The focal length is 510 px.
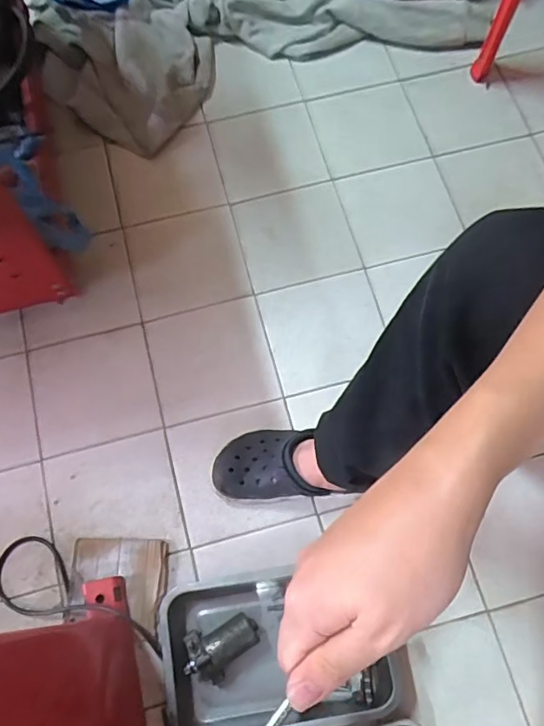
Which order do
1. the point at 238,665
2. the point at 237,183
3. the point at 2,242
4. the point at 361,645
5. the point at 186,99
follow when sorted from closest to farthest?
the point at 361,645
the point at 238,665
the point at 2,242
the point at 237,183
the point at 186,99

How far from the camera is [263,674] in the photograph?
67.0cm

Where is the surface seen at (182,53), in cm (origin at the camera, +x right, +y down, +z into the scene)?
(-17.7, -60.8, 118.3)

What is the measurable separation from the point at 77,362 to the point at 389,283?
1.842 ft

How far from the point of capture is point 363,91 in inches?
45.85

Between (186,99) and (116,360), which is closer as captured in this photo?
(116,360)

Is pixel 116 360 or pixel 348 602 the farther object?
pixel 116 360

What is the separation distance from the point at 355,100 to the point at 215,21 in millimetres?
342

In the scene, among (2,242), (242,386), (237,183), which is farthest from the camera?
(237,183)

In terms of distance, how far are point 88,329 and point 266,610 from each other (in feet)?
1.85

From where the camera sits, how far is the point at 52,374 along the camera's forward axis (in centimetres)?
90.3

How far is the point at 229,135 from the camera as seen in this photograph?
1.11 meters

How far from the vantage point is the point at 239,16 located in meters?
1.20

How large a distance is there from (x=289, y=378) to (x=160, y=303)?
0.27 meters

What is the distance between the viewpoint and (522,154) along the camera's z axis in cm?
107.8

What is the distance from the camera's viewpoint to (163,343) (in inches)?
36.12

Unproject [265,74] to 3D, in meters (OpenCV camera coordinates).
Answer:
(-0.009, -0.581, 1.197)

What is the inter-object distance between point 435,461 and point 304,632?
9.4cm

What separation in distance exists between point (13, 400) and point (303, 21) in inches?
38.66

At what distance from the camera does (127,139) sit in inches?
44.61

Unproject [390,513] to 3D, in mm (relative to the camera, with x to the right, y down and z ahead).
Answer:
(50, 64, 205)

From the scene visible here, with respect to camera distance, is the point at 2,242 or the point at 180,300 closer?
the point at 2,242

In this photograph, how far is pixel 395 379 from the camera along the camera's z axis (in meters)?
0.49
